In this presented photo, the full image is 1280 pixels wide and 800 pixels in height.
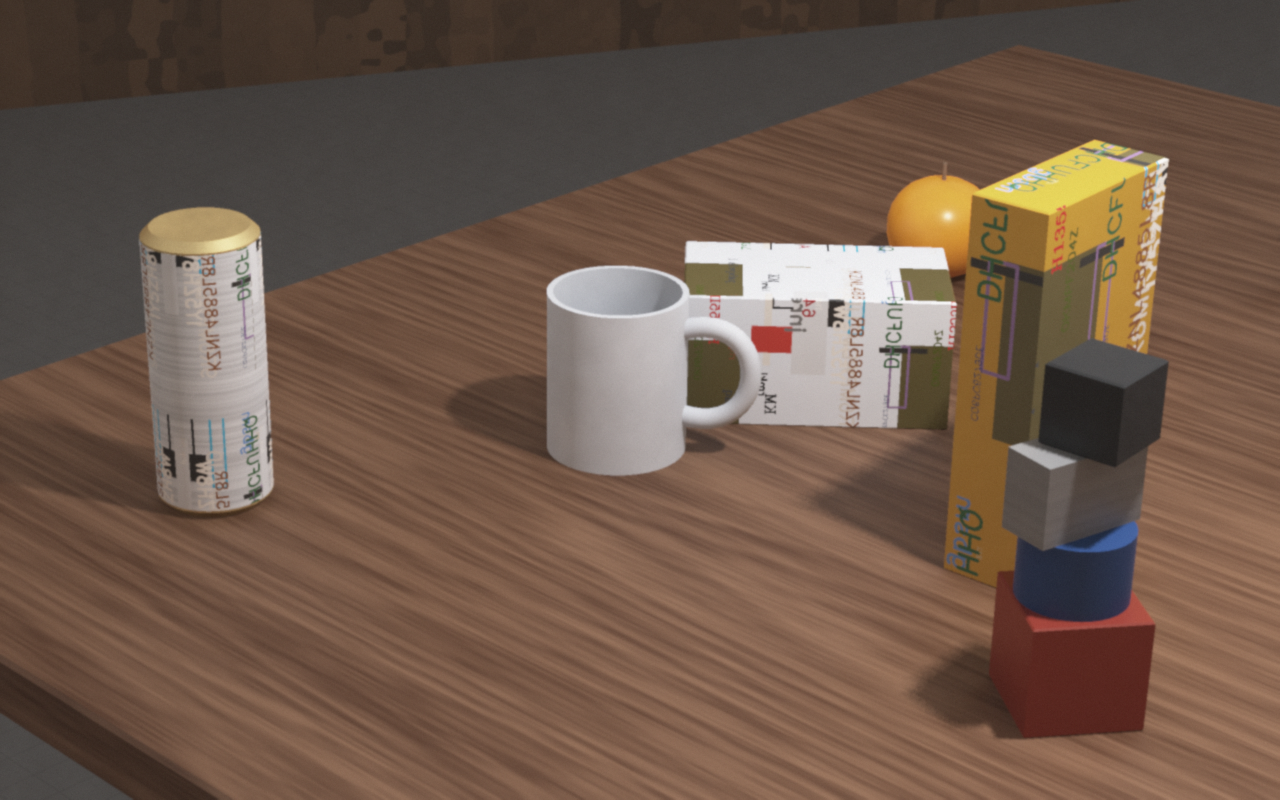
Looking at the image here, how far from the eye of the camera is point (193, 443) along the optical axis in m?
1.086

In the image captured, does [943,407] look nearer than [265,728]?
No

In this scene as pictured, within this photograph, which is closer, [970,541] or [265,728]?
[265,728]

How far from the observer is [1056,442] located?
36.10 inches

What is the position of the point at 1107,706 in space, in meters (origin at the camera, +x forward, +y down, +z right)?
(0.941, 0.120, 0.182)

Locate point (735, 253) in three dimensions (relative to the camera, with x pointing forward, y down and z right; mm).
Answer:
(1234, -75, 49)

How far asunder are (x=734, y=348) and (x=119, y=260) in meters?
2.438

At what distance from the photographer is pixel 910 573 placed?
1066 mm

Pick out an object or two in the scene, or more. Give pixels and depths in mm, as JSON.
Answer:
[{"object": "box", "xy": [826, 332], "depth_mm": 1185}]

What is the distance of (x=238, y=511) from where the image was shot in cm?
110.6

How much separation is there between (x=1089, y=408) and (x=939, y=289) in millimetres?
296

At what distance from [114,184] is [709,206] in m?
2.407

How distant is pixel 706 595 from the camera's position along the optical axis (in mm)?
1044

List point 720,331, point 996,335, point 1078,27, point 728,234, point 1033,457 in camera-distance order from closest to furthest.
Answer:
point 1033,457
point 996,335
point 720,331
point 728,234
point 1078,27

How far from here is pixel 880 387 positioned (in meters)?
1.196

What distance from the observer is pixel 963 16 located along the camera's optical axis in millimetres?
4726

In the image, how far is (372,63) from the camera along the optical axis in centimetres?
430.2

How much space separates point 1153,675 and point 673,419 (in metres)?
0.276
